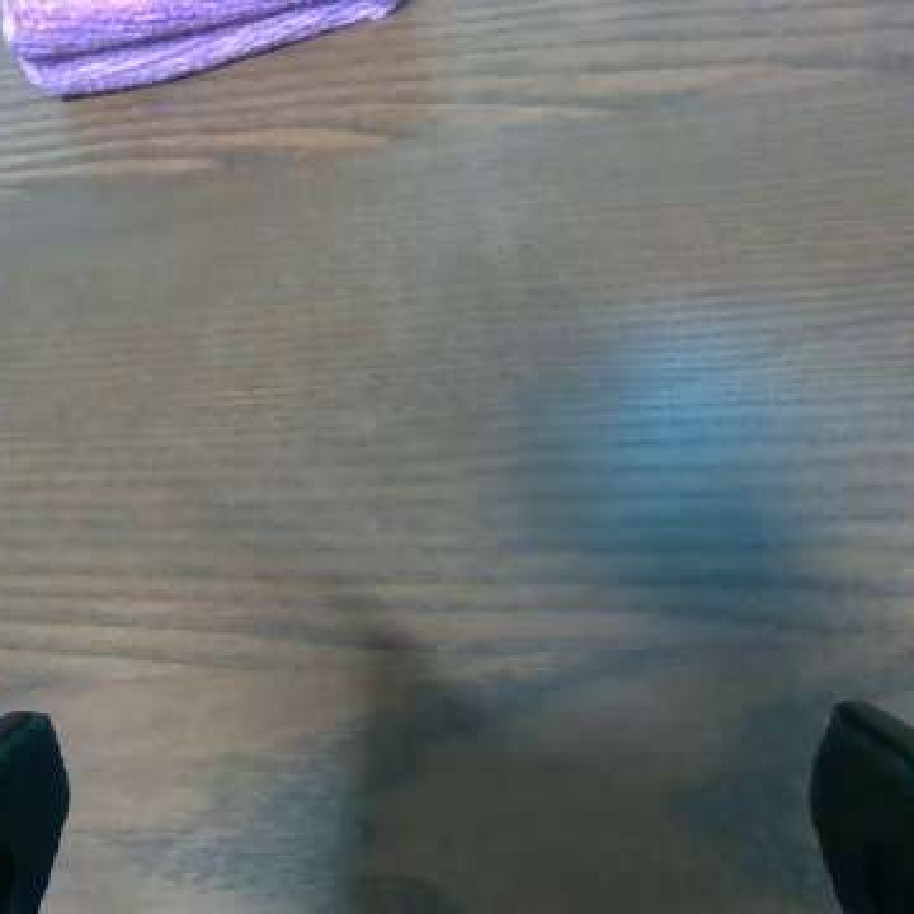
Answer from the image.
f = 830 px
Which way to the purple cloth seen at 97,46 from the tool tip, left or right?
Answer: Left
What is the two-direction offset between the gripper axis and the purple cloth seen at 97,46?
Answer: Left: 12.0 centimeters / up: 7.6 centimeters
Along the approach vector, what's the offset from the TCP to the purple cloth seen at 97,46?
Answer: 26.7 centimeters
